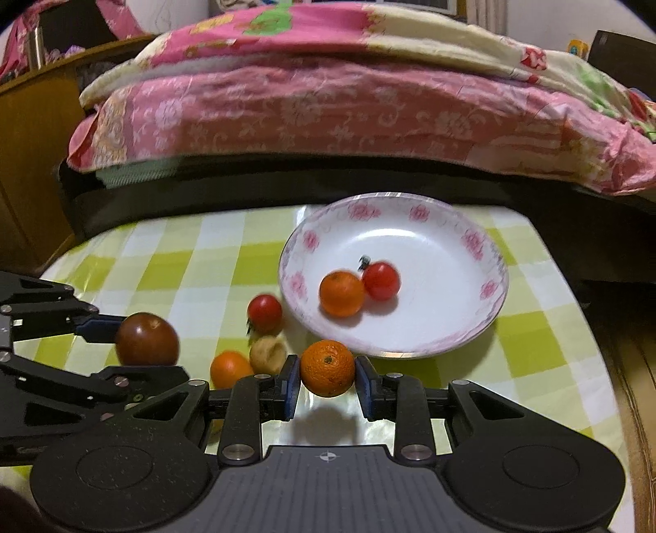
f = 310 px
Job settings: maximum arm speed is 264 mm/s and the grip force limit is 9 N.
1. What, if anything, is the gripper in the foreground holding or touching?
The gripper is holding a small orange fruit between its two jaws.
2. Give me the depth of the white floral plate at 484,287. Answer in a sentence.
The scene depth at the white floral plate at 484,287 is 22.4 cm.
3. How much greater is the camera distance to the green-and-white checked cloth at 164,271 than to the tan fruit at 267,354? Answer in a sentence.
The offset in depth of the green-and-white checked cloth at 164,271 relative to the tan fruit at 267,354 is 9.1 cm.
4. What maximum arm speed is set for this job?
The maximum arm speed is set to 264 mm/s.
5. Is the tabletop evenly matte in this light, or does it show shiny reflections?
The tabletop covering shows shiny reflections from the light.
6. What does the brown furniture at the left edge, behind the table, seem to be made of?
Wood
7. Quick one: the point at 156,103 or the point at 442,289, which is farther out from the camera? Answer in a sentence.
Comparing the point at 156,103 and the point at 442,289, the more distant object is the point at 156,103.
8. Depth estimate for the red tomato at 381,281, please. Answer in a sentence.
From the lens, the red tomato at 381,281 is about 22.7 cm away.
